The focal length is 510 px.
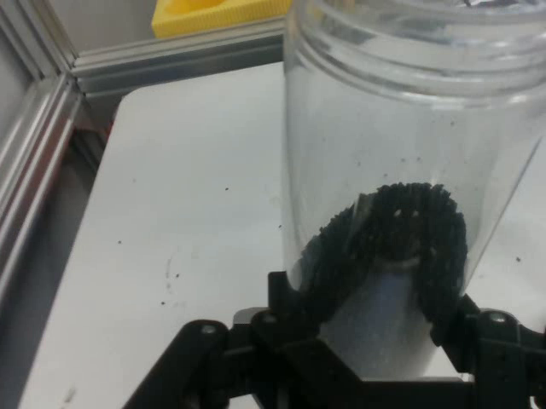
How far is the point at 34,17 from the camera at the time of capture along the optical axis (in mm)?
761

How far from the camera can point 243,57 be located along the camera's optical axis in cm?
81.1

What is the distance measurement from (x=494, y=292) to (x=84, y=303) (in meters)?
0.34

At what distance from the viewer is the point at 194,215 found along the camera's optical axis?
1.643 ft

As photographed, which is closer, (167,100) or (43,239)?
(167,100)

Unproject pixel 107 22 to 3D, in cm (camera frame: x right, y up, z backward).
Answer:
(-36.8, 40.3, -115.2)

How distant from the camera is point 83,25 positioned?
1048 mm

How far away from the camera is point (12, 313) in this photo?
2.234 ft

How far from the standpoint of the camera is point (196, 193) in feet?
1.71

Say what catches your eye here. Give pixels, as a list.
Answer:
- jar (401,152)

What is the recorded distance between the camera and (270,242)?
458mm

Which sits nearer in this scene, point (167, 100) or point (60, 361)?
point (60, 361)

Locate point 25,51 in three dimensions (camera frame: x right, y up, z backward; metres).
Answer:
(-0.377, 0.233, -0.791)

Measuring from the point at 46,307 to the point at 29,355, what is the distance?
9.1cm

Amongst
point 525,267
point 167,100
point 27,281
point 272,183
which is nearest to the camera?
point 525,267

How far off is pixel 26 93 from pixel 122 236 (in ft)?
1.41

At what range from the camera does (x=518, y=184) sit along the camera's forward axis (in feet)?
1.41

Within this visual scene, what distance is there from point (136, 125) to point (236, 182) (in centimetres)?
17.9
